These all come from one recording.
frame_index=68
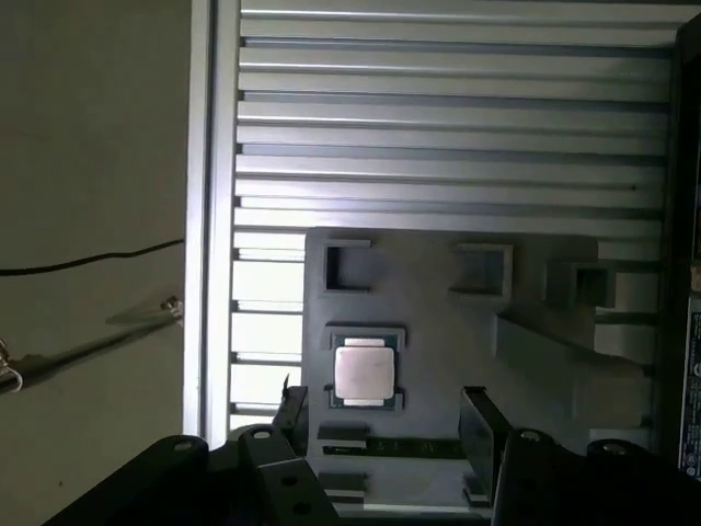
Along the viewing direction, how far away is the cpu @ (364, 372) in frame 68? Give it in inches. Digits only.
12.1
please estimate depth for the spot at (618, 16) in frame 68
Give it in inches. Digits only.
12.4
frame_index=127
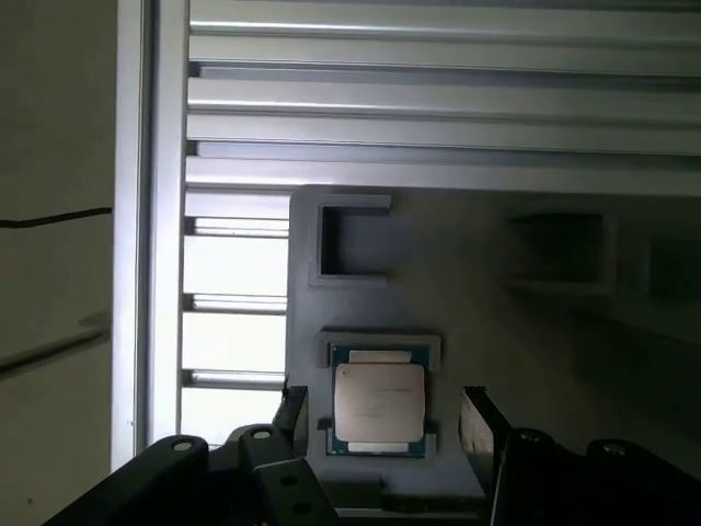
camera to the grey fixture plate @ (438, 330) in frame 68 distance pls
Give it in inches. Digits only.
12.6
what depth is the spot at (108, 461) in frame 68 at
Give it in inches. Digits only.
46.6
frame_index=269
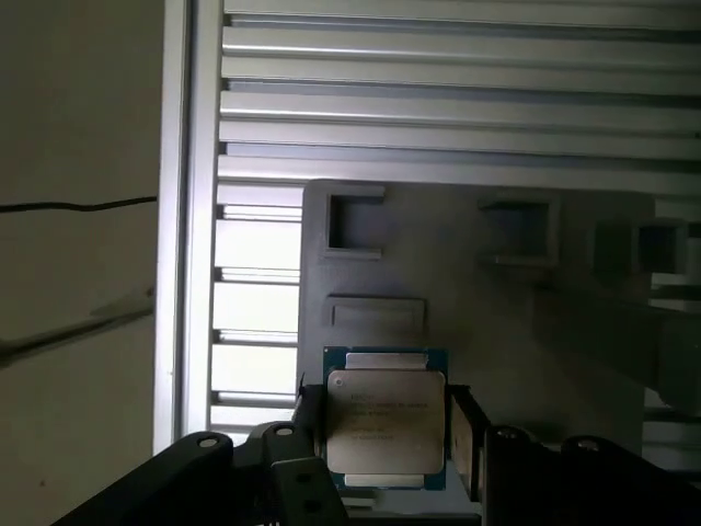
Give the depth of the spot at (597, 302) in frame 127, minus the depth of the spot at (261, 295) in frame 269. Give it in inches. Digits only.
-2.3
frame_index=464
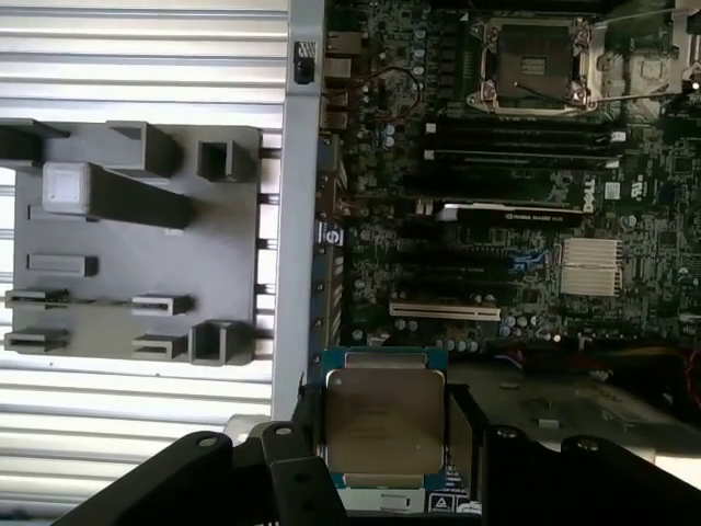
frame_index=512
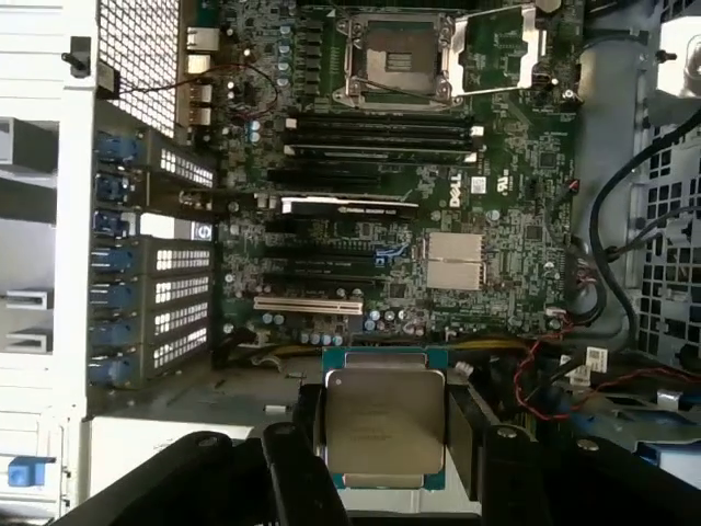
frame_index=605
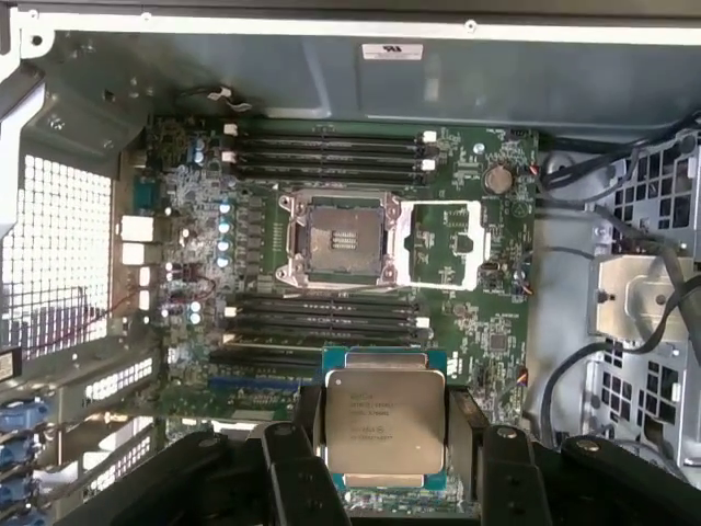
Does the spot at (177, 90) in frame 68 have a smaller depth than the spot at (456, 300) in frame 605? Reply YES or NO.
NO
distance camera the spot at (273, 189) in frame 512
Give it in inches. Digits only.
13.9
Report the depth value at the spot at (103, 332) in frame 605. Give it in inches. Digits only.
11.8
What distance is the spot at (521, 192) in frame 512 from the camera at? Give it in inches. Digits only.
13.6
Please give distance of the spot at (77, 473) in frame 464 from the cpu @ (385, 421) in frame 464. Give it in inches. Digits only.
15.1
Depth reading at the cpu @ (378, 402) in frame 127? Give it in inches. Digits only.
8.0
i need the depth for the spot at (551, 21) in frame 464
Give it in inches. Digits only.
13.4
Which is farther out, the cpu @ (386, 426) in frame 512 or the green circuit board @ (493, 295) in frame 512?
green circuit board
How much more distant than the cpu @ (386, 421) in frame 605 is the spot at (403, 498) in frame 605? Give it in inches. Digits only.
7.3
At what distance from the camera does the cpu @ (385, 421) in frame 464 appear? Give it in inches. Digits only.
6.1
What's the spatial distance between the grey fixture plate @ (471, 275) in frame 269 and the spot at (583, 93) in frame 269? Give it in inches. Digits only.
5.3
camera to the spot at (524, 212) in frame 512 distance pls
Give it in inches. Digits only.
13.6
